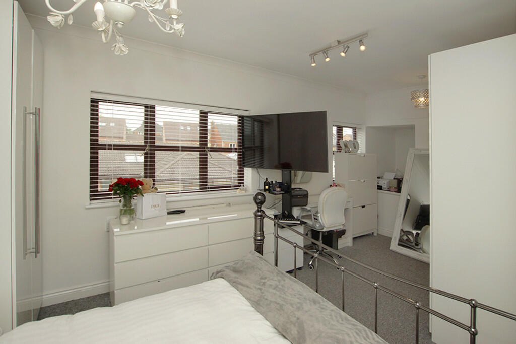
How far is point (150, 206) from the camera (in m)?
2.386
